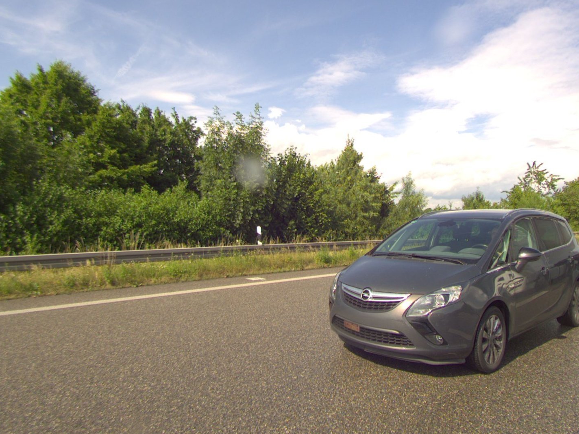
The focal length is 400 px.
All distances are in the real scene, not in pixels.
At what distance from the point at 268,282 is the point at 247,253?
2.59m

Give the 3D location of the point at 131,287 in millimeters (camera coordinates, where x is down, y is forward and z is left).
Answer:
(1512, 9096, 3540)

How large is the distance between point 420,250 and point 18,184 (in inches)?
468

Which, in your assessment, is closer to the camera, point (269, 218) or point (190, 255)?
point (190, 255)

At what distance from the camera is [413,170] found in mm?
26135

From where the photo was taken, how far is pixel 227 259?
1172 cm

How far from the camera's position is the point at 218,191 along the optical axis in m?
15.0

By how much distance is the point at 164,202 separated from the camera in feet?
43.5

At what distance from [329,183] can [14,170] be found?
52.1 feet

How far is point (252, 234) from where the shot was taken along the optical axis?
16023 mm

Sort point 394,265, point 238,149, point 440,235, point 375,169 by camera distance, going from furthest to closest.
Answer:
point 375,169 > point 238,149 > point 440,235 > point 394,265

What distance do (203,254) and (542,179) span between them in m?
49.9

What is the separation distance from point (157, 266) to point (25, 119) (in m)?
10.6

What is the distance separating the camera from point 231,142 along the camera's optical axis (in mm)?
15813

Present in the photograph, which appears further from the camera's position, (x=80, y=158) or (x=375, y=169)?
(x=375, y=169)

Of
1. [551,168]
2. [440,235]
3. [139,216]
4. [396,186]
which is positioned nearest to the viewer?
[440,235]

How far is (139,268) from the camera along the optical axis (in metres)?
9.89

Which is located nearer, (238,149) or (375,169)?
(238,149)

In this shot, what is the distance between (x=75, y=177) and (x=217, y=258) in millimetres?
6078

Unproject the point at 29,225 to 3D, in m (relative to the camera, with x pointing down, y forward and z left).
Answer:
(0.23, 11.08, 7.04)

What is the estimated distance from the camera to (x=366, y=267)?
447 cm

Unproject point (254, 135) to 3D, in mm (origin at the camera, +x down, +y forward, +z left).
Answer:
(-3307, 17011, 1451)

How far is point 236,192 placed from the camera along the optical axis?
50.8 feet
